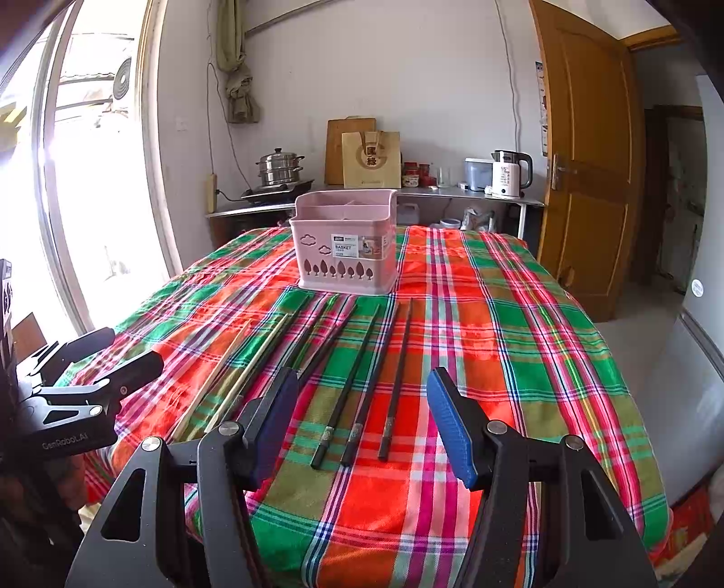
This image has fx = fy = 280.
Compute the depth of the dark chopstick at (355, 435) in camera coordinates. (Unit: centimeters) 20.1
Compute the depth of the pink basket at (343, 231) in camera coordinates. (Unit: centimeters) 36.8
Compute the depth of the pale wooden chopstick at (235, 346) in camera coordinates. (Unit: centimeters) 31.0
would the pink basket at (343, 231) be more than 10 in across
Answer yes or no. No.
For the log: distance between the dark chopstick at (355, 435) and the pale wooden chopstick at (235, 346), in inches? 7.5
